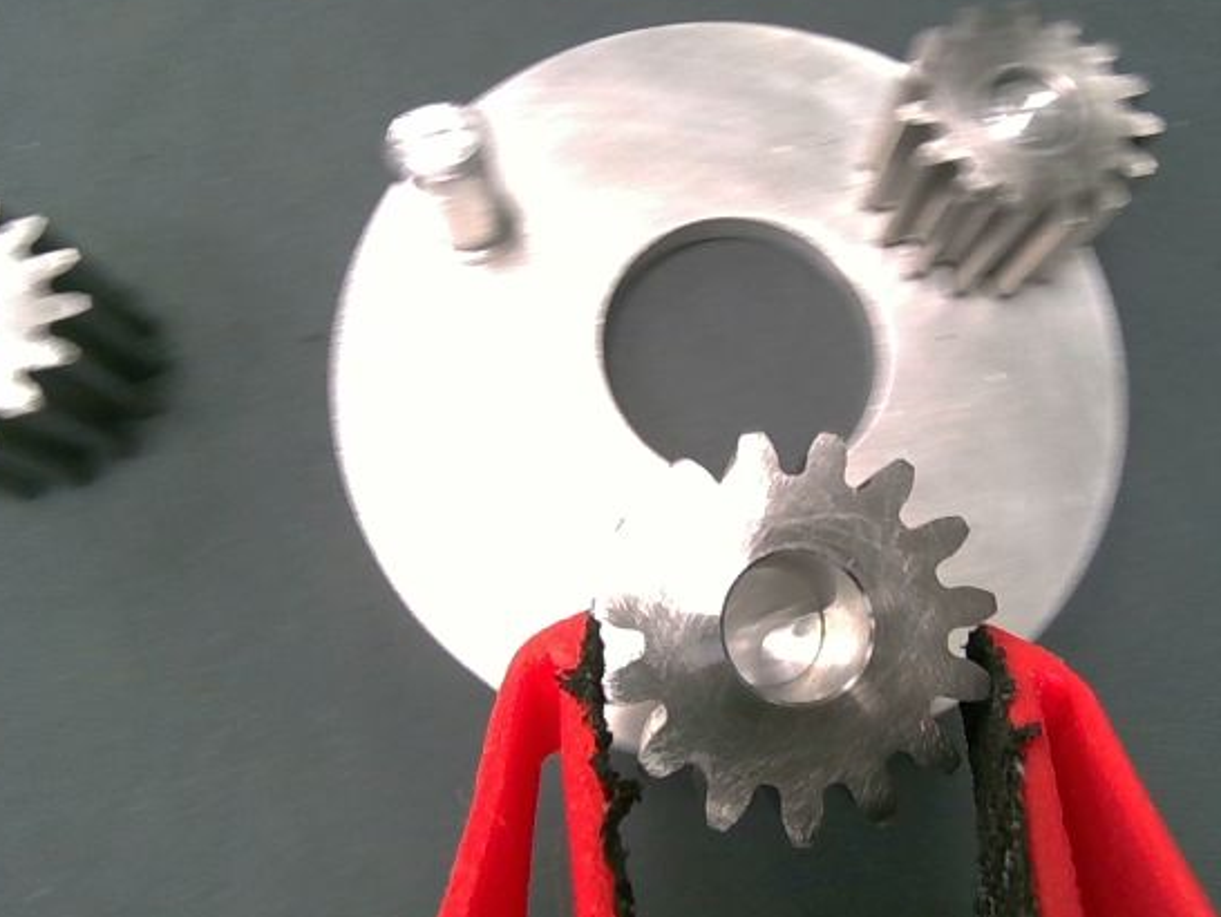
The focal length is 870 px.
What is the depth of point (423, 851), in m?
0.131
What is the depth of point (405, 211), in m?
0.150
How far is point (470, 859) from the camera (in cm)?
6.8
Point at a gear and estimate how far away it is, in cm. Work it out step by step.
Location: (790, 611)
Edge pixels: (731, 463), (864, 810)
Size in the image = √((864 - 731)² + (810 - 463)²) = 372 px
Real size ≈ 3.6 cm
Distance = focal length × real size / size in the image = 870 × 3.6 / 372 = 8.4 cm
